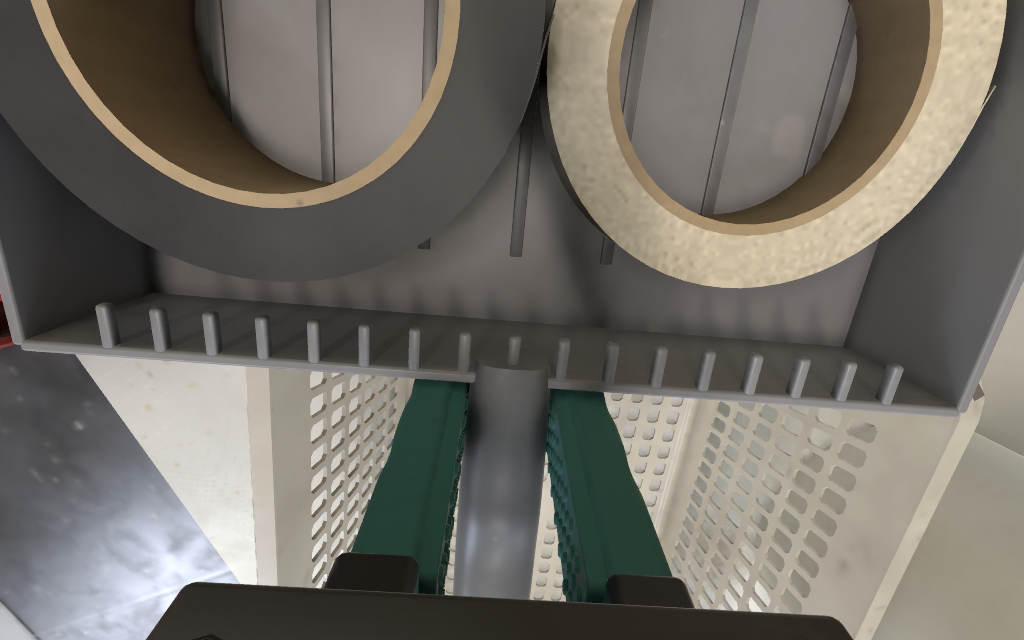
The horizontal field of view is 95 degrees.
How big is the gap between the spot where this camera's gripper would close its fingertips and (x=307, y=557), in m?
0.208

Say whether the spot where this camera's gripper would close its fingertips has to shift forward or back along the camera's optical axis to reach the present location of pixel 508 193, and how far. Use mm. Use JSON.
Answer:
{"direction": "back", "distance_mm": 18}

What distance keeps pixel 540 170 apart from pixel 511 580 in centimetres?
12.0

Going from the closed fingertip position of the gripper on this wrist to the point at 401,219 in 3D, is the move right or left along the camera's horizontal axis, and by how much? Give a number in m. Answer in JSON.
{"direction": "left", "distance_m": 0.023}

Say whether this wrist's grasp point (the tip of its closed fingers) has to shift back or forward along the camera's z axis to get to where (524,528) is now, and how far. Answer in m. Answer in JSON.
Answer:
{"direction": "back", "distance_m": 0.041}

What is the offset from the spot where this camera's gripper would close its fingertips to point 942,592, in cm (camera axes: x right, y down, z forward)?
(27.7, 16.3, 13.4)

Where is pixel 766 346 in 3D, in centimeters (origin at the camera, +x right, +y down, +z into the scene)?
(8.7, 0.9, 16.2)

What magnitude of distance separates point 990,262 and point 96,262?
0.790ft

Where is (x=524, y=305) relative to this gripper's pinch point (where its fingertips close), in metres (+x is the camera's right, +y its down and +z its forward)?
(0.006, -0.016, -0.006)

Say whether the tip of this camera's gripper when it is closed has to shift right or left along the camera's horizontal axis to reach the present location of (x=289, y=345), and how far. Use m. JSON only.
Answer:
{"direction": "left", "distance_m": 0.058}

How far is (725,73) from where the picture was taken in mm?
140

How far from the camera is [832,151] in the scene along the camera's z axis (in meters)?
0.143

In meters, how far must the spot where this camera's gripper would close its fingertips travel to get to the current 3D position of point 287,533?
0.178

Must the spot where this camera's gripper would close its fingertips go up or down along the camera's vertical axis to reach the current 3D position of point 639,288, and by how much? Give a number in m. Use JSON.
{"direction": "up", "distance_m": 0.021}

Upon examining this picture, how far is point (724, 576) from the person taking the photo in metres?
0.382

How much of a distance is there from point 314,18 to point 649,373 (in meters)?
0.137

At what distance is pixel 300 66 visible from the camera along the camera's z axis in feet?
0.450

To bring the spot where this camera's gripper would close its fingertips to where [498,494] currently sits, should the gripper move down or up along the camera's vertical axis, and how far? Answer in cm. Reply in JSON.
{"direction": "down", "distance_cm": 3.5}

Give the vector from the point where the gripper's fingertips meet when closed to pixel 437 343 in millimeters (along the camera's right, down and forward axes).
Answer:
(-20, -4, -31)

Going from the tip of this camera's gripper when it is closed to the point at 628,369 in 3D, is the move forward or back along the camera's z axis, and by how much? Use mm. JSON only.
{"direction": "back", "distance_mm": 36}
